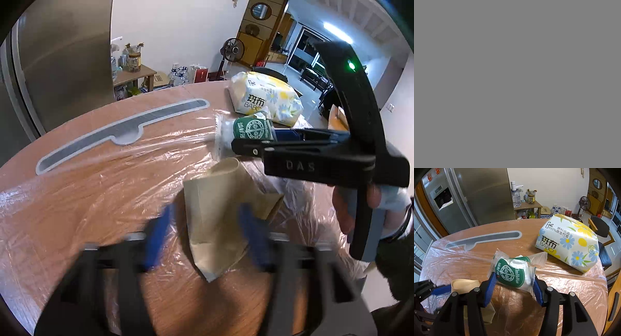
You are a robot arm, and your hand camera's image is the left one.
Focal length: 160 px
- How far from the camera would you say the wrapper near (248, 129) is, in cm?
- 17.1 centimeters.
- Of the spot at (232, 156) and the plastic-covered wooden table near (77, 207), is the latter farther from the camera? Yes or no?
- No.
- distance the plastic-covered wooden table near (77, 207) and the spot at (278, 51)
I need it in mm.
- 5707 millimeters.
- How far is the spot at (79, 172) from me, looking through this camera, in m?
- 0.130 meters.
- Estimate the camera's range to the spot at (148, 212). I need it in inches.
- 5.1 inches.
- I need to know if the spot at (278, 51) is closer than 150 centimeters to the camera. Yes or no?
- No.
